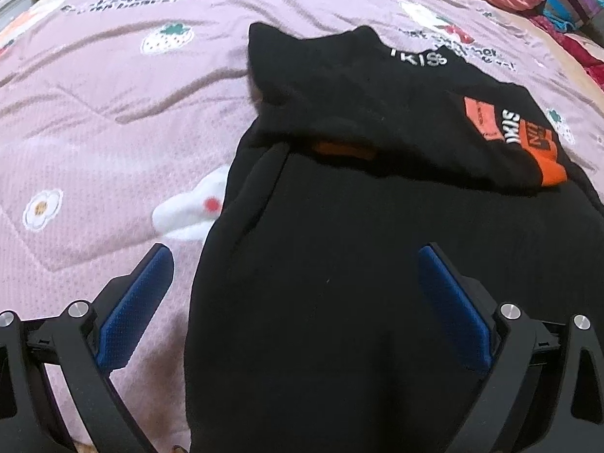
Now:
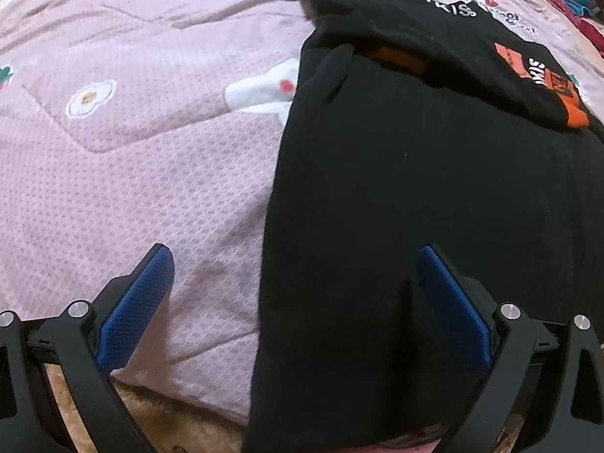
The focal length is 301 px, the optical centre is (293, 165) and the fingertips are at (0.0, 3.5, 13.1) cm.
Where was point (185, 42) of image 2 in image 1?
[125, 144]
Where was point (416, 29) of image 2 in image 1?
[366, 109]
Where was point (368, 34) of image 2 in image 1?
[304, 132]
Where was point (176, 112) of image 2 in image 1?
[110, 236]
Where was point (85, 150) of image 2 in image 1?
[41, 266]
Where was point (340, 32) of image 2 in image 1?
[274, 130]
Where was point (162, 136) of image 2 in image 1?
[100, 260]
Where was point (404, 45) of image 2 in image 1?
[346, 140]
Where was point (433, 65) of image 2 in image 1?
[381, 153]
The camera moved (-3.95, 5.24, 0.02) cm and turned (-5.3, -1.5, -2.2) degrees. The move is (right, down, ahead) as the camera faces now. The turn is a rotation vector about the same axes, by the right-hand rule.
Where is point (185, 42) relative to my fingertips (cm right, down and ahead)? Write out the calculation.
In image 1: (125, 144)
Lens distortion: too large to triangulate
Depth by eye ≈ 20.0 cm
Right of the camera ≈ -8.0 cm
Down from the camera ≈ -9.2 cm
Offset = (right, down, depth) - fingertips = (-8.0, -9.2, 20.0) - (0.0, 3.5, 13.1) = (-8.0, -12.7, 6.9) cm
If I closed now, would that point be between the fingertips? no
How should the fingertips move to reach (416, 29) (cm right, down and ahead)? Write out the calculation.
In image 1: (366, 109)
Lens distortion: too large to triangulate
Depth by eye ≈ 22.1 cm
Right of the camera ≈ 10.4 cm
Down from the camera ≈ -11.5 cm
Offset = (right, down, depth) - fingertips = (10.4, -11.5, 22.1) - (0.0, 3.5, 13.1) = (10.4, -15.0, 9.0) cm
If I closed now, would that point be between the fingertips? no
